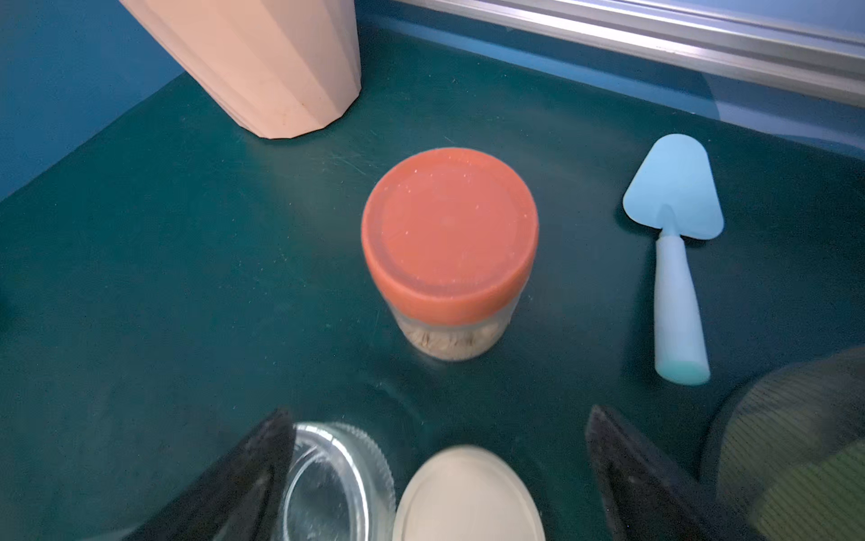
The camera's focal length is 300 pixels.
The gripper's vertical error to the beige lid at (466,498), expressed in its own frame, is 10.1 centimeters down.
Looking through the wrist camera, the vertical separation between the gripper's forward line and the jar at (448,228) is 3.8 centimeters up.
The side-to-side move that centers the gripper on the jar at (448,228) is 0.6 centimeters to the right.
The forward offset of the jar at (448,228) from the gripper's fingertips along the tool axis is 6.0 centimeters.
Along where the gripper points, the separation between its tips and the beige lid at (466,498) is 3.1 centimeters.
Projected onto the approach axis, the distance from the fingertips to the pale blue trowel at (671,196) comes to 19.1 centimeters.
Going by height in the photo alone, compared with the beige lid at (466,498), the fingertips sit higher.
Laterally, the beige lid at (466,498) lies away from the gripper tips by 1.8 centimeters to the right.
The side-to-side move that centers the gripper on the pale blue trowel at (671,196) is 20.2 centimeters to the right.
